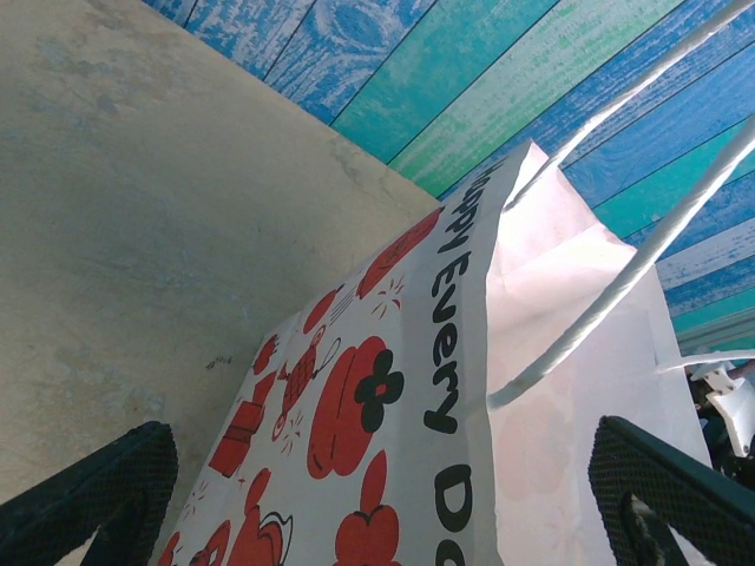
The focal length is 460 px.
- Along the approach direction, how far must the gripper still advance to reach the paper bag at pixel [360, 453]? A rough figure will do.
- 4 cm
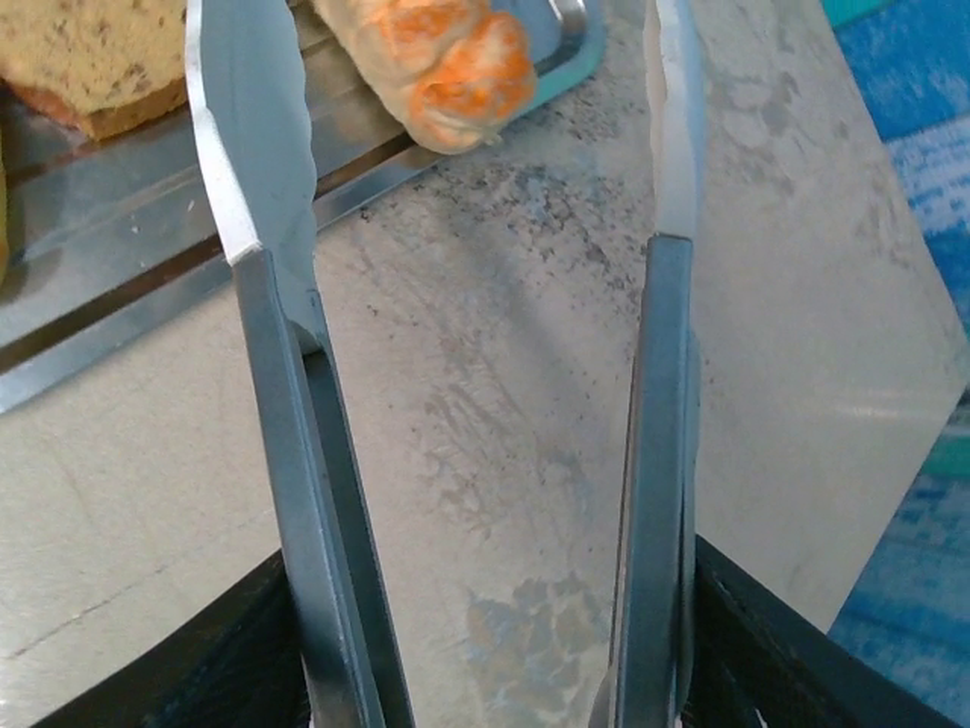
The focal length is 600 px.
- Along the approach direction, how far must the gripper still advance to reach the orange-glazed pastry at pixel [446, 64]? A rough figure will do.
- 18 cm
